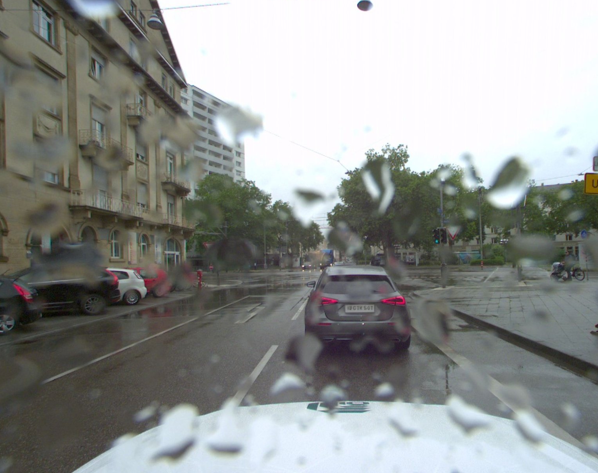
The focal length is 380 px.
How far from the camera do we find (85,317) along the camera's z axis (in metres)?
13.0

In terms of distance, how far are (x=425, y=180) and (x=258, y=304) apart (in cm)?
4965

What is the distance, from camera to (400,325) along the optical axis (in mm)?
5738

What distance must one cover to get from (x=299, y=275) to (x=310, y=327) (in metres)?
0.81

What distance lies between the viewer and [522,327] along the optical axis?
712 centimetres

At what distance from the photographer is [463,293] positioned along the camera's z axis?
14295 millimetres

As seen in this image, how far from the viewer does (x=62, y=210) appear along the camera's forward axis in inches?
835

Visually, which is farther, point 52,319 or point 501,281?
point 501,281

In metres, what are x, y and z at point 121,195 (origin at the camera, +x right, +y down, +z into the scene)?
(-11.67, -2.62, 26.91)

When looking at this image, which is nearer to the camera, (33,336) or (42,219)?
(33,336)

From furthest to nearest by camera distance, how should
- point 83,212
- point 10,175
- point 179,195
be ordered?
point 179,195, point 83,212, point 10,175

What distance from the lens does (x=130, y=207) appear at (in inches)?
1090

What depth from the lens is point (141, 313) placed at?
16.1 m

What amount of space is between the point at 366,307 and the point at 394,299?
1.46 ft

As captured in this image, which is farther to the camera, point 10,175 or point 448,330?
point 10,175

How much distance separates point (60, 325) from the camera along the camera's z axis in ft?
37.6

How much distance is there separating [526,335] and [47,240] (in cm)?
2187

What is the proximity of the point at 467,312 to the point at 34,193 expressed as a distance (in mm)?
19917

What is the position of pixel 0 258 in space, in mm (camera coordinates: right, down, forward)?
(-12430, 993, 17300)

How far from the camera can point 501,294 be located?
1307 centimetres

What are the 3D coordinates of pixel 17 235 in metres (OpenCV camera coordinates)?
(-12.43, 0.03, 18.32)

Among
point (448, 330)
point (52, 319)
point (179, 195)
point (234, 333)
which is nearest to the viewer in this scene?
point (448, 330)

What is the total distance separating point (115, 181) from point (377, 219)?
139ft
